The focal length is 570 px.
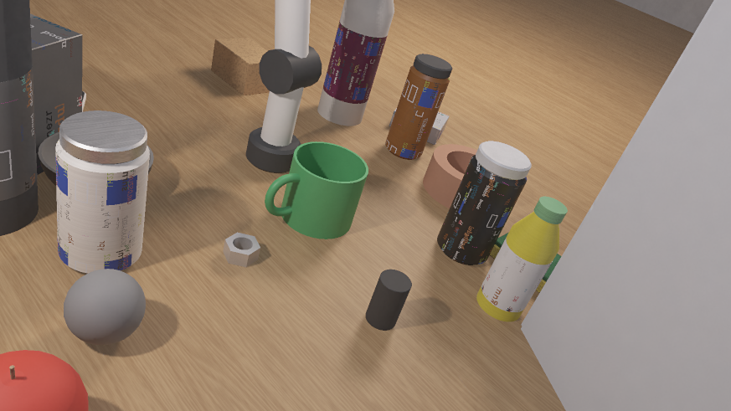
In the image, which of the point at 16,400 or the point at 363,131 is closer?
the point at 16,400

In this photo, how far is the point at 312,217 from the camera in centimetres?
64.9

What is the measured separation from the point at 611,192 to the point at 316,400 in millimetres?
320

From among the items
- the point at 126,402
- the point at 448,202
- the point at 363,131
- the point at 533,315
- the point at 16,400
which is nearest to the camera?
the point at 16,400

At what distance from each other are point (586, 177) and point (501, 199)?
45.3 centimetres

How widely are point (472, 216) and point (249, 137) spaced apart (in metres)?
0.304

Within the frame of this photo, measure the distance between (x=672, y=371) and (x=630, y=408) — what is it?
57 millimetres

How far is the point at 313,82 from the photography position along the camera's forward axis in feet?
2.360

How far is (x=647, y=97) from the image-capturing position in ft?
5.256

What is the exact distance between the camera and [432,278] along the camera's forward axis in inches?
26.09

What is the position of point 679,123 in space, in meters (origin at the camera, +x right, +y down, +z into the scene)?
(0.251, -0.066, 0.459)

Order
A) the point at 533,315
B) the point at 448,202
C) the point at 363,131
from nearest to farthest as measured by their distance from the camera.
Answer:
1. the point at 533,315
2. the point at 448,202
3. the point at 363,131

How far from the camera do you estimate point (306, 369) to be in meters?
0.506

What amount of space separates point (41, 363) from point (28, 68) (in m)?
0.260

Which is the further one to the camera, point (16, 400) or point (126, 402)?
point (126, 402)

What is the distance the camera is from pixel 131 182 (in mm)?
486

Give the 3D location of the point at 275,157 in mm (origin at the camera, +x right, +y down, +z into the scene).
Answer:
(-115, -61, 736)

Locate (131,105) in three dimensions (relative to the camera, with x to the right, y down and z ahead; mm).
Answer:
(-324, -139, 797)

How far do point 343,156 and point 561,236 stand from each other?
34.9cm

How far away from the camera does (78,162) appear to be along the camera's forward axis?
46.2 centimetres

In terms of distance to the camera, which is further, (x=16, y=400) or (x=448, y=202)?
(x=448, y=202)

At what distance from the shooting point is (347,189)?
2.083 ft

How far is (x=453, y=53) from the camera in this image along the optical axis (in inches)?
56.25
